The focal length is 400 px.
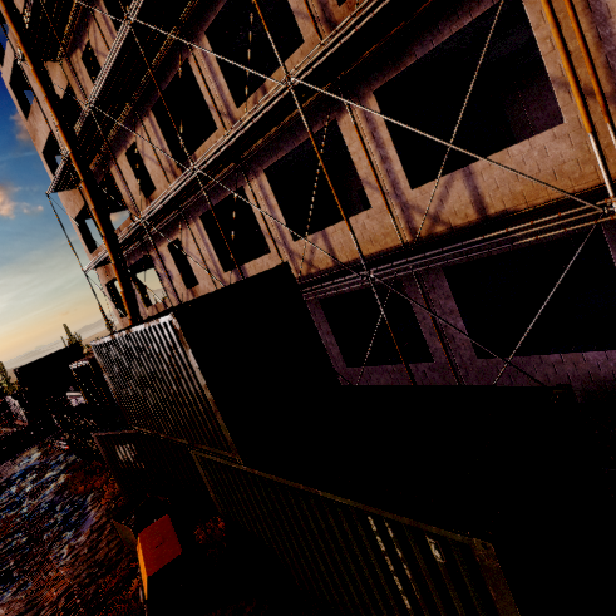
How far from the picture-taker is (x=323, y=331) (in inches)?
476

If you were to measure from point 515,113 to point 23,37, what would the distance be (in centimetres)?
1873

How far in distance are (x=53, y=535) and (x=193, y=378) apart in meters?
11.6

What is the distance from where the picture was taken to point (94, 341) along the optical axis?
33.6ft

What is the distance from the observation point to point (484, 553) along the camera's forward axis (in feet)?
11.4

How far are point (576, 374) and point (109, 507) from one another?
13795 millimetres

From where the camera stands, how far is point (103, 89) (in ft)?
40.1

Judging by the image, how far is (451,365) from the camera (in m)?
9.29

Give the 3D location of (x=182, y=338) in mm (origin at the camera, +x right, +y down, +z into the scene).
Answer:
(-1943, 438, 6199)

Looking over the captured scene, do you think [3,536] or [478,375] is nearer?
[478,375]

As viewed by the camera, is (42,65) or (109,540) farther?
(42,65)

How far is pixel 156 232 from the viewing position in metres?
16.5

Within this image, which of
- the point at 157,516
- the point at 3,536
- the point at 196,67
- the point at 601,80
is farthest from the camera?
the point at 3,536

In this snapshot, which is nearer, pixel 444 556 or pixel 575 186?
pixel 444 556

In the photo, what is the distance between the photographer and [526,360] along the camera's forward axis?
835 cm

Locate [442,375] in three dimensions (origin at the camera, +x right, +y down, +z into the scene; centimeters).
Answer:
(323, 160, 989)

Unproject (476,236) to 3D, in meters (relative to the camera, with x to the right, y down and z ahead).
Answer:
(2.82, -1.23, 6.73)

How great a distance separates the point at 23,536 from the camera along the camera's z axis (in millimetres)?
14597

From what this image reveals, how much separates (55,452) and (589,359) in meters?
26.3

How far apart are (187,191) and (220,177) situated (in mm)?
1113

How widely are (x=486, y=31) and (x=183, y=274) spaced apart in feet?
43.0

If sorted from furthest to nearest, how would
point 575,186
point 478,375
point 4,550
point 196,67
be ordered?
point 4,550, point 196,67, point 478,375, point 575,186

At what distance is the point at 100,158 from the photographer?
16782 millimetres
